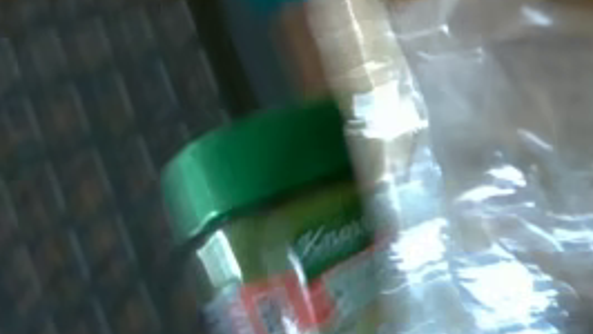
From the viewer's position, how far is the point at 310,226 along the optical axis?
0.180 m

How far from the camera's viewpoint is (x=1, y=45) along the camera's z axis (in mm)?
404

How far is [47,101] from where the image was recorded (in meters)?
0.399

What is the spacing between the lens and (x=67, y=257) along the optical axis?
0.384 m

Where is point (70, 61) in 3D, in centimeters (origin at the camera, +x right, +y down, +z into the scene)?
(-11.4, -5.6, 40.5)

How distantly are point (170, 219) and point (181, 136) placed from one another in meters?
0.044

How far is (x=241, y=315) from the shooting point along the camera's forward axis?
0.185 m

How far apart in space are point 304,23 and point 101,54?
168 millimetres

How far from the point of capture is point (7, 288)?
37.8 centimetres

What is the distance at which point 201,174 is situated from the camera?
0.193 metres

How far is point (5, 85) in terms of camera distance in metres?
0.399

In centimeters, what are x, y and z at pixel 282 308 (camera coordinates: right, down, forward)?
(-0.2, 3.4, 18.0)

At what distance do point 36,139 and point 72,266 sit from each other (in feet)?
0.219

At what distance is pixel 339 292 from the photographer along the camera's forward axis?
178mm

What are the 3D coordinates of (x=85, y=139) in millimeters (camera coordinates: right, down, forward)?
(-104, -15, 397)
